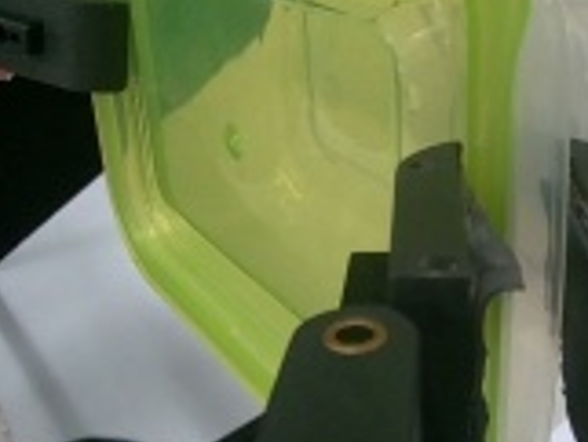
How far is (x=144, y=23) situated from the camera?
206 millimetres

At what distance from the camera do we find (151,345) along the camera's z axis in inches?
17.24

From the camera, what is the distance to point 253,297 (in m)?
0.209

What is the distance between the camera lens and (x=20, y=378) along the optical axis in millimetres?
479

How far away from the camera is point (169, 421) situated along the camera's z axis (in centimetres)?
40.0

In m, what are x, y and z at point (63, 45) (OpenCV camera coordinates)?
(-0.054, -0.043, 0.202)

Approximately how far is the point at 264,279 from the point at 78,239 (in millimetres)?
346

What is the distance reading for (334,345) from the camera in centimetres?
6.7

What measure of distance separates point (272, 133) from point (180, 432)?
0.244 meters

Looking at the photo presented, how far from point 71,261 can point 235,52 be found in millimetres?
360

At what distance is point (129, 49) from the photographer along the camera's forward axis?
214mm

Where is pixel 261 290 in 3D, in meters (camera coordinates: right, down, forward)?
(-0.007, 0.017, 0.209)

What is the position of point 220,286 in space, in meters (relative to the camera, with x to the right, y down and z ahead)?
(-0.017, 0.016, 0.211)

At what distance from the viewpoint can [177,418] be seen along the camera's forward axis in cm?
39.9

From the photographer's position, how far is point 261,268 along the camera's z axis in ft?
0.675
